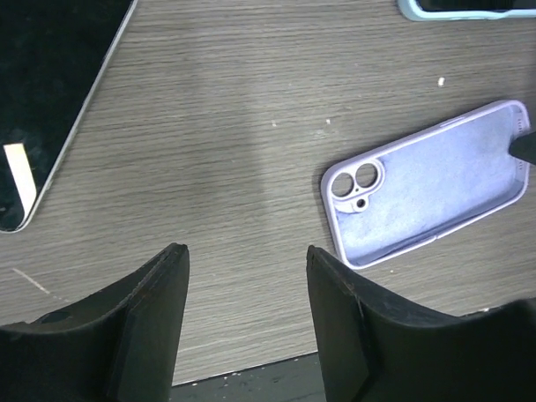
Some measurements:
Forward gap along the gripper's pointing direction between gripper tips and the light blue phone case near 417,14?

12.6 centimetres

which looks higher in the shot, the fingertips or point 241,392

the fingertips

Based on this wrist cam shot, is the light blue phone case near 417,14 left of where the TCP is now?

no

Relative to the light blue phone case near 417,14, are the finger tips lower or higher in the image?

lower

